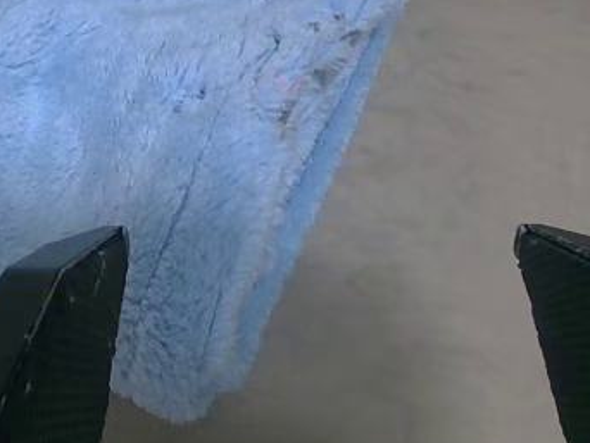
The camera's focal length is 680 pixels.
Estimate the depth separation of the spot at pixel x=552, y=68 relative to the spot at pixel x=109, y=188.
0.078 m.
Estimate the depth separation of the spot at pixel x=435, y=138 relative to the spot at pixel x=185, y=359.
0.073 m.
Estimate the depth separation of the spot at pixel x=461, y=92 relative to the spot at pixel x=176, y=273.
0.082 m.
